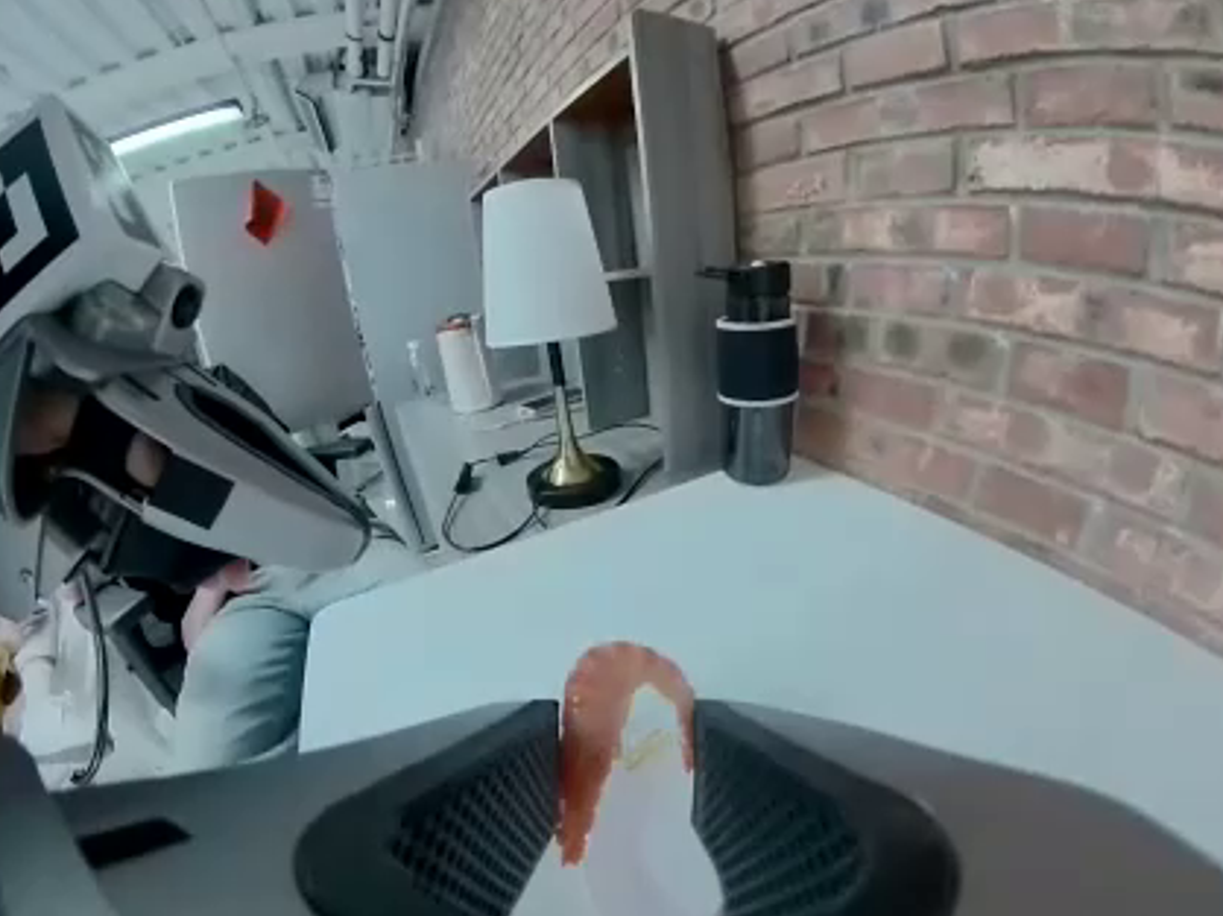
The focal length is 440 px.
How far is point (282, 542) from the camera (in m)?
0.127
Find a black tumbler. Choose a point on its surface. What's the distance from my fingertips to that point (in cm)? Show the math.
Where the fingertips would meet: pixel (597, 699), depth ≈ 10.7 cm
Black tumbler: pixel (759, 346), depth ≈ 43.2 cm
Forward = object depth - fingertip depth = 43.2 - 10.7 = 32.5 cm
Right of the fingertips ≈ 14.4 cm
Down from the fingertips ≈ -20.0 cm
Distance = √(forward² + right² + down²) = √(32.5² + 14.4² + (-20.0)²) = 40.8 cm
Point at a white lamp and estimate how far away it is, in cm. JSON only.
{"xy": [542, 273], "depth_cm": 43.7}
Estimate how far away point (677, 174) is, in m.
0.461
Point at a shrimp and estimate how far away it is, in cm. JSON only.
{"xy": [601, 683], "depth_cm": 12.0}
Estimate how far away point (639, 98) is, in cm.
40.3
